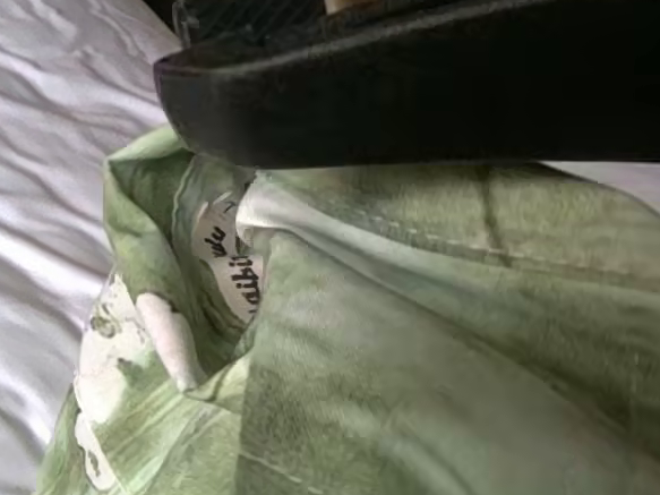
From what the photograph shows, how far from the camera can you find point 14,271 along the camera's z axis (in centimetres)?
53.8

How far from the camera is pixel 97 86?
0.719 m

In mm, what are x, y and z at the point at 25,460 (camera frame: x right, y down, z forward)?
(-177, 126, 447)

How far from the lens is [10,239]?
0.557 metres

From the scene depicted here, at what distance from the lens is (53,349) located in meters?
0.505

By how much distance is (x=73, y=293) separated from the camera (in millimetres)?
541

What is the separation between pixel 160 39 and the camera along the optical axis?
0.837 metres

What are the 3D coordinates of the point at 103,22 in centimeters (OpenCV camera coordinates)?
(-23.3, -23.6, 80.7)

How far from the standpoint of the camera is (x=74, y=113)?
681 mm

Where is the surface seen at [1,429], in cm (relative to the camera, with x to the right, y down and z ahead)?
(-19.3, 10.9, 45.5)

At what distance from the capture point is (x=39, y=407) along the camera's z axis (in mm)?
473

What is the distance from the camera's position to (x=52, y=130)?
653mm
